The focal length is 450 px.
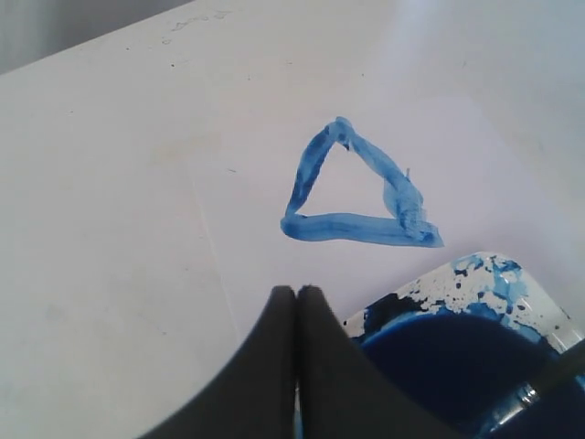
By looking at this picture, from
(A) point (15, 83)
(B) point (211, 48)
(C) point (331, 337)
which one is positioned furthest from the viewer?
(B) point (211, 48)

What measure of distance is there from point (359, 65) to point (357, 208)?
18.2 centimetres

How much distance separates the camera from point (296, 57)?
460mm

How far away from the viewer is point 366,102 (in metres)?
0.43

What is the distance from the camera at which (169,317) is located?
0.970 feet

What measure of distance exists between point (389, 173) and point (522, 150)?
138mm

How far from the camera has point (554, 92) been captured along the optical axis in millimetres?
482

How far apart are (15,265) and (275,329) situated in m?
0.28

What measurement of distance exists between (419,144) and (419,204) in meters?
0.07

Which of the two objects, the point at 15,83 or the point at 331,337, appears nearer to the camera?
the point at 331,337

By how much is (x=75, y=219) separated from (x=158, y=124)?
106mm

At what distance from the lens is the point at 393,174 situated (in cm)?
38.6

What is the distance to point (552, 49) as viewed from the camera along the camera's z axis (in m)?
0.53

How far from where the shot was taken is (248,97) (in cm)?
41.7

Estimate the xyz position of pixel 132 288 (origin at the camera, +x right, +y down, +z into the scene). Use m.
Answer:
(-0.106, 0.060, 0.304)

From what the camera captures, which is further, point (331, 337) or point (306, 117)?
point (306, 117)

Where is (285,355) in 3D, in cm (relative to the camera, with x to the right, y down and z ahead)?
(-0.1, 2.9, 8.4)

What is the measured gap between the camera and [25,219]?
324 mm

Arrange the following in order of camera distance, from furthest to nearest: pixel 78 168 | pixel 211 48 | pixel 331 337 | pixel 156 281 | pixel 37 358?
pixel 211 48, pixel 78 168, pixel 156 281, pixel 37 358, pixel 331 337

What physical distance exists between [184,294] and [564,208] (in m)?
0.32

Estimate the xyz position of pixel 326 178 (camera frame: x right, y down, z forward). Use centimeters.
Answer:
(3.0, -1.7, 37.3)

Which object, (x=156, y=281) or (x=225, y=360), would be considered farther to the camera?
(x=156, y=281)

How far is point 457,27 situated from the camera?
53.3 cm
